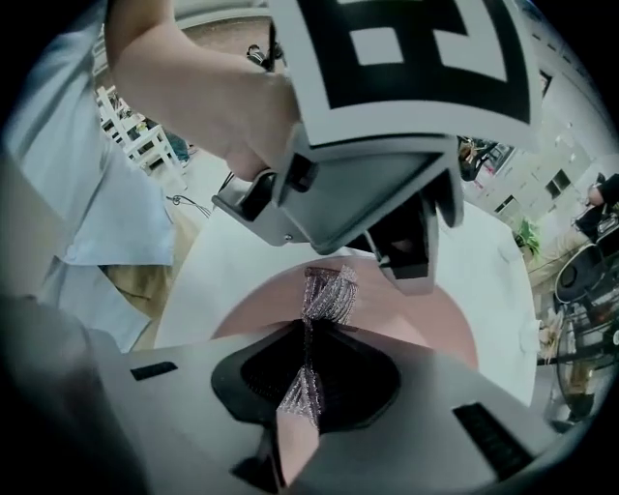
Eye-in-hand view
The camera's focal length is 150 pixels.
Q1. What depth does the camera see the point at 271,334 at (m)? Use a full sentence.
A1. The z-distance from the camera to the point at 271,334 is 0.064 m.

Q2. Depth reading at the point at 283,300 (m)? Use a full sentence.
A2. The distance from the camera to the point at 283,300 comes out to 0.119 m.

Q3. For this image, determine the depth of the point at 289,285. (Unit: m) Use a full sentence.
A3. The estimated depth of the point at 289,285 from the camera is 0.118 m.

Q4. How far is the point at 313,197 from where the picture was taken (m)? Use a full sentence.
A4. The depth of the point at 313,197 is 0.060 m.

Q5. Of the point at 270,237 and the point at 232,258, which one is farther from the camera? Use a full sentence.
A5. Of the point at 232,258 and the point at 270,237, the one with the larger depth is the point at 232,258.

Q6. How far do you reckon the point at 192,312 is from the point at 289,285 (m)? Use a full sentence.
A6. As the crow flies, the point at 192,312 to the point at 289,285 is 0.118 m.

